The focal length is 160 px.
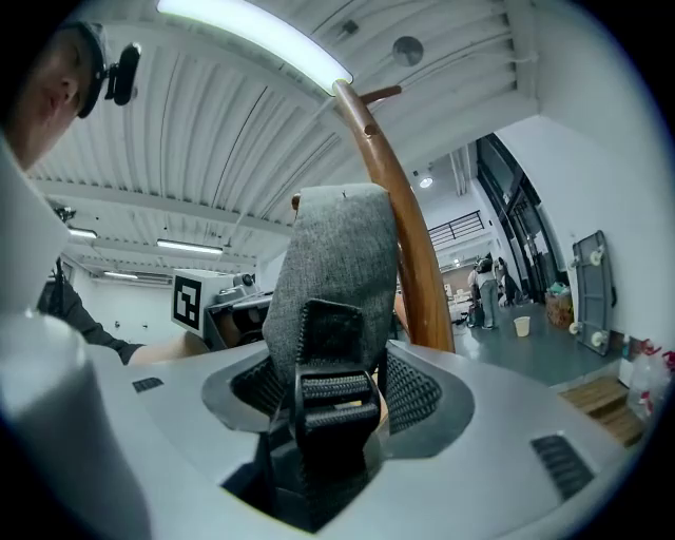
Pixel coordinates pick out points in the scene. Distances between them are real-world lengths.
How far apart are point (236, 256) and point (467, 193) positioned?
739.1 centimetres

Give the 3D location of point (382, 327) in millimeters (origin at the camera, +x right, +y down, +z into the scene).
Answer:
(28, 38, 93)

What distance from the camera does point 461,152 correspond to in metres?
3.069

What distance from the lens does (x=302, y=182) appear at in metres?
1.899

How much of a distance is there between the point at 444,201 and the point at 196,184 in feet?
21.295

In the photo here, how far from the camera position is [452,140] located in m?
1.128

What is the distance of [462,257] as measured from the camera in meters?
4.796

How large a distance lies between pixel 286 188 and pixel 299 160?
0.482m

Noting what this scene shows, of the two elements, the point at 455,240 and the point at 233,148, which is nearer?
the point at 233,148

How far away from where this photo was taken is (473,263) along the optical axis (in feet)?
14.916

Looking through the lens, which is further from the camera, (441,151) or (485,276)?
(485,276)

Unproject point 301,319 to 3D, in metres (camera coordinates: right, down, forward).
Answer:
(-0.019, 0.028, 0.083)

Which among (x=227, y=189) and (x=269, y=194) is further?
(x=269, y=194)

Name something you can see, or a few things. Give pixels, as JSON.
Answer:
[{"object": "strap", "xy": [338, 254]}]

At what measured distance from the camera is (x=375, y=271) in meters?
0.096

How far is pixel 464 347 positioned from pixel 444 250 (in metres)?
4.084

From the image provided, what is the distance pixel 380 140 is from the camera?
0.131 metres

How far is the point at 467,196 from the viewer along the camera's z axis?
4.260 meters
